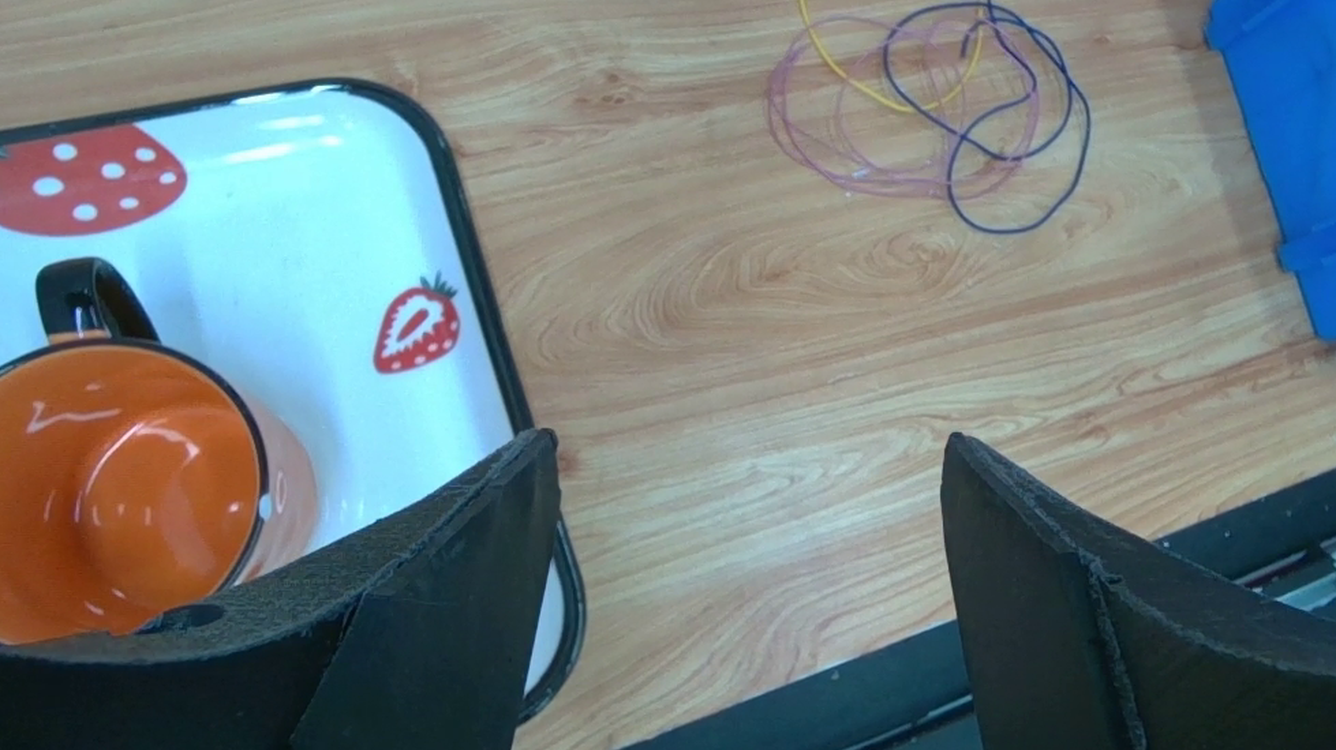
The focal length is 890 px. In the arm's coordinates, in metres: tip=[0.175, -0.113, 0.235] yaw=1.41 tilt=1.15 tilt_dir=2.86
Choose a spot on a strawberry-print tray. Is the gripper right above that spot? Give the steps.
Strawberry-print tray: at (266, 201)
Where the gripper would land: (611, 525)
Gap right in the picture ≈ -0.145 m
Gap up in the picture ≈ 0.124 m
Picture right, in the arm's axes = (cos(yaw), sin(yaw)) = (cos(1.41), sin(1.41)) = (0.160, 0.987)
Picture up, in the arm's axes = (-sin(yaw), cos(yaw)) = (-0.987, 0.160)
Move = gap right × picture right + gap up × picture up = -0.145 × (0.160, 0.987) + 0.124 × (-0.987, 0.160) = (-0.146, -0.123) m
Target = tip + move = (0.175, -0.113) + (-0.146, -0.123) = (0.029, -0.236) m
Distance to move = √((-0.146)² + (-0.123)²) = 0.191 m
Lined up (within 0.02 m)? 0.191 ≥ 0.02, so no
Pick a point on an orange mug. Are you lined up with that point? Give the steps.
Orange mug: at (108, 483)
Where the gripper would land: (611, 525)
Gap right in the picture ≈ -0.180 m
Gap up in the picture ≈ 0.010 m
Picture right, in the arm's axes = (cos(yaw), sin(yaw)) = (cos(1.41), sin(1.41)) = (0.160, 0.987)
Picture up, in the arm's axes = (-sin(yaw), cos(yaw)) = (-0.987, 0.160)
Move = gap right × picture right + gap up × picture up = -0.180 × (0.160, 0.987) + 0.010 × (-0.987, 0.160) = (-0.039, -0.176) m
Target = tip + move = (0.175, -0.113) + (-0.039, -0.176) = (0.136, -0.289) m
Distance to move = √((-0.039)² + (-0.176)²) = 0.180 m
Lined up (within 0.02 m)? 0.180 ≥ 0.02, so no
